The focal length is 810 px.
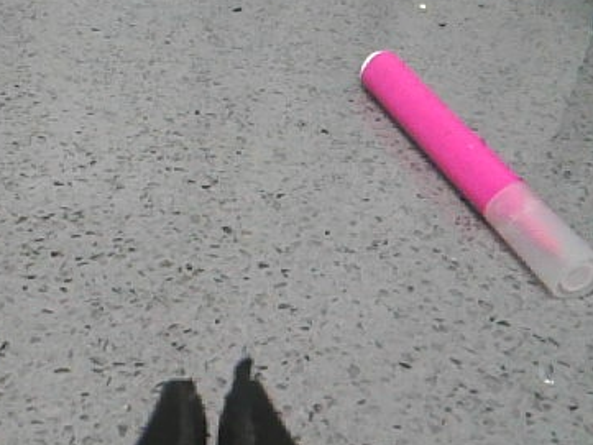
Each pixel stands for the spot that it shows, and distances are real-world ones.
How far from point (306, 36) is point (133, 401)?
0.734ft

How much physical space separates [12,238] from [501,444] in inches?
5.26

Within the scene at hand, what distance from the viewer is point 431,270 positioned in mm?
233

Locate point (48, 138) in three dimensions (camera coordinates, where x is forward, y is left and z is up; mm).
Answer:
(260, 82, 28)

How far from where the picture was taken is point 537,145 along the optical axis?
304 millimetres

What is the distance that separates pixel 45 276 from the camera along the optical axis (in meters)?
0.206

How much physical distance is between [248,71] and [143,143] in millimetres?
74

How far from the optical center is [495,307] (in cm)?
22.2

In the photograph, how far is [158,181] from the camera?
0.249 metres

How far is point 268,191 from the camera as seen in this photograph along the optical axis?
9.98 inches

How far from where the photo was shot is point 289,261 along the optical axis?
226mm

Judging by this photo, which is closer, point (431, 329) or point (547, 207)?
point (431, 329)

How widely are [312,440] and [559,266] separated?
97 millimetres

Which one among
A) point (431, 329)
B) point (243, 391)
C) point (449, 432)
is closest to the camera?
point (243, 391)

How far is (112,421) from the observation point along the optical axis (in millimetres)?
172

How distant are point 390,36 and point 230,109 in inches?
4.36

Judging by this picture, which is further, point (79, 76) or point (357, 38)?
point (357, 38)

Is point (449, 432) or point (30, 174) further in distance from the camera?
point (30, 174)

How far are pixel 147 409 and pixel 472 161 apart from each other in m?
0.136

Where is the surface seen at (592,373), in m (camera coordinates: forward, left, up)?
(0.207, -0.071, -0.037)

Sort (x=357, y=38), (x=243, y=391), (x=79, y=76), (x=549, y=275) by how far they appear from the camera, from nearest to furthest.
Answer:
1. (x=243, y=391)
2. (x=549, y=275)
3. (x=79, y=76)
4. (x=357, y=38)

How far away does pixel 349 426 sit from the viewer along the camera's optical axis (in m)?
0.182

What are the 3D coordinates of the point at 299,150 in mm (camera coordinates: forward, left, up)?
(277, -1, 25)
